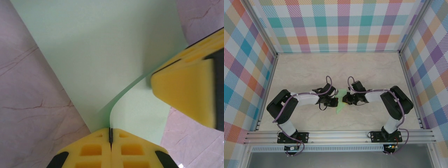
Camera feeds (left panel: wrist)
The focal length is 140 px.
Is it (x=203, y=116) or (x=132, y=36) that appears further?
(x=132, y=36)

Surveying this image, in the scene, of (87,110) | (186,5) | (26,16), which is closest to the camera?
(26,16)

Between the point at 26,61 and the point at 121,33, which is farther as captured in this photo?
the point at 121,33

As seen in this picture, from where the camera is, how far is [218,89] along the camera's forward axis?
60 mm

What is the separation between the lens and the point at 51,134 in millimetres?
78

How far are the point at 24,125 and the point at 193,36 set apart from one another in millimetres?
140

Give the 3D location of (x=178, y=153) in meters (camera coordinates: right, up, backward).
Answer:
(0.068, -0.068, -0.136)

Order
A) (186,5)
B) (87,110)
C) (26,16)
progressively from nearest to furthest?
(26,16), (87,110), (186,5)

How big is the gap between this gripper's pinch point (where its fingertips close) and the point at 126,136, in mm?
19

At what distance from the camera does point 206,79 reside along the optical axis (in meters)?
0.062

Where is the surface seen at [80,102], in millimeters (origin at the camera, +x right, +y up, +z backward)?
(-18, -11, -82)

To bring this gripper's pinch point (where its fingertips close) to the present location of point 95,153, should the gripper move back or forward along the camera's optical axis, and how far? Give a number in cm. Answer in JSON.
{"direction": "back", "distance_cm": 2.2}

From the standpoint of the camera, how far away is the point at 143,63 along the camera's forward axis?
0.098 metres

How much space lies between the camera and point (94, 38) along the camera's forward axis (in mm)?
80

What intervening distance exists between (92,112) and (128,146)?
3.0 cm

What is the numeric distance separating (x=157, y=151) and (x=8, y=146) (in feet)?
0.241

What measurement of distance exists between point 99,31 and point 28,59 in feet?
0.136

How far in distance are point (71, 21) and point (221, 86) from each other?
0.258 ft

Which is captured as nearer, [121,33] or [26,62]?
[26,62]

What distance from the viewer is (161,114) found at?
0.374 ft

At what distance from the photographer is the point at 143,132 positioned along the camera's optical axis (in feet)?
0.354

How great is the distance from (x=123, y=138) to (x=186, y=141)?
0.098 meters

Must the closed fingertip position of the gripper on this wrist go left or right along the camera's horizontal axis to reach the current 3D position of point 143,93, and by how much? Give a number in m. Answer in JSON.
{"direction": "right", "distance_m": 0.024}

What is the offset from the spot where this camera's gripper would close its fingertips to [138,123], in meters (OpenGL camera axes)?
(0.021, 0.005, -0.012)

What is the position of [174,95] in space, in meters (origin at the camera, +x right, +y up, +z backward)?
(0.038, -0.006, -0.080)

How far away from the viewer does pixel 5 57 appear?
63 mm

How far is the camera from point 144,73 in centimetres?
9.9
